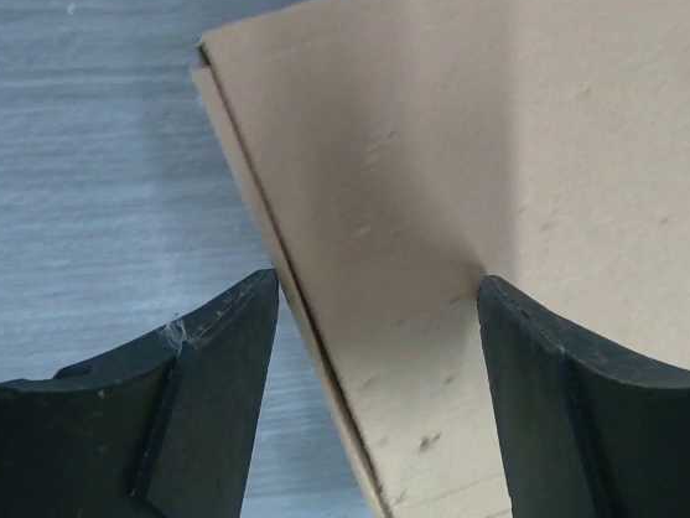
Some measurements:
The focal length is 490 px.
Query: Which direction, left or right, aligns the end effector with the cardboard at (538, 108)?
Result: Right
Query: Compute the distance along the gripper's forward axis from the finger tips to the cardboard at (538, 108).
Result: Roughly 3.3 cm
